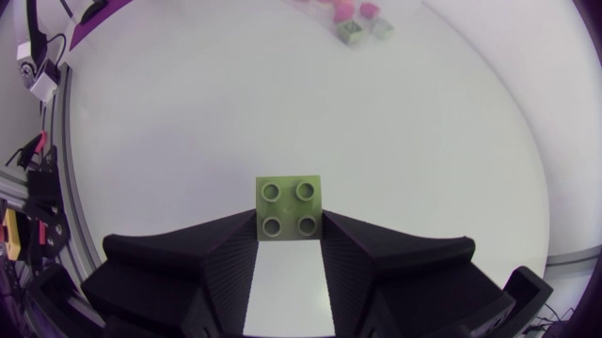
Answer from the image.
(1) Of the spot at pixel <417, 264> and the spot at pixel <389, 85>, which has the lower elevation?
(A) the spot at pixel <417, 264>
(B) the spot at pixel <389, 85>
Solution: B
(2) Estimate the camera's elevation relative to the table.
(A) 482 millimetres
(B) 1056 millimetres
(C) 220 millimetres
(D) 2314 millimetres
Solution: C
